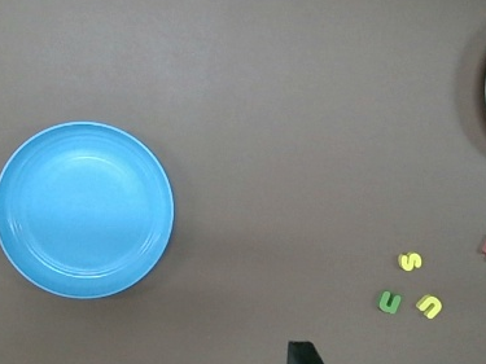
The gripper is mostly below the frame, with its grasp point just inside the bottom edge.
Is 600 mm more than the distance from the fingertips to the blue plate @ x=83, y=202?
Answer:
Yes
